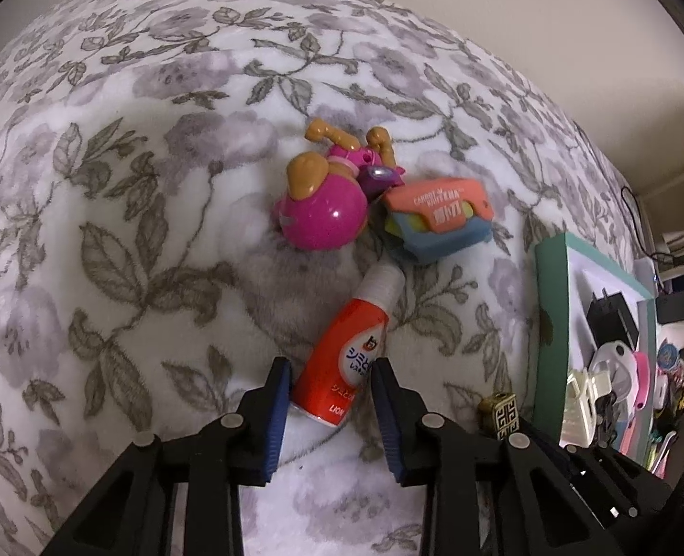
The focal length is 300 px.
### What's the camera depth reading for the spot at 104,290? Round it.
about 0.10 metres

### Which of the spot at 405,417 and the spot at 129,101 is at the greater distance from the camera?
the spot at 129,101

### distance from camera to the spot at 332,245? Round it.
about 0.12 metres

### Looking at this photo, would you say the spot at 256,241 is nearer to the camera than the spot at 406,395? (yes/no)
no

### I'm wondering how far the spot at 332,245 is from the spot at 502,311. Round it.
about 0.12 metres

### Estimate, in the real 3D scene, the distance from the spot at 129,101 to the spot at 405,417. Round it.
about 0.22 metres

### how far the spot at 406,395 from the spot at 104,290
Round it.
about 0.13 metres

